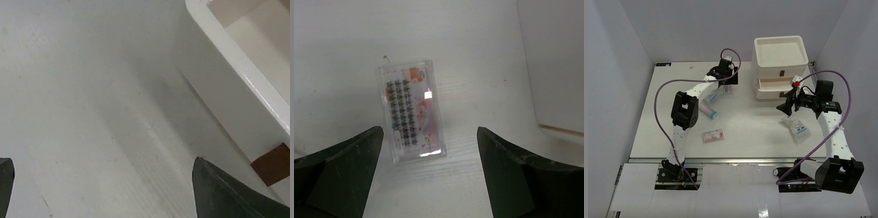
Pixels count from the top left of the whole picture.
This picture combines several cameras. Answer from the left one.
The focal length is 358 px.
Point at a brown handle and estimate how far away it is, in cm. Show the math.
Location: (277, 164)
Opposite edges: (268, 151), (285, 178)
Apparent size = sqrt((285 - 268)^2 + (178 - 151)^2) = 32 px
Real size ≈ 2.1 cm
Distance = focal length * real size / apparent size = 358 * 2.1 / 32 = 23.5 cm
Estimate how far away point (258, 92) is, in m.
0.226
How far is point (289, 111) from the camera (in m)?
0.222
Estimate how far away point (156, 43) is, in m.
0.403
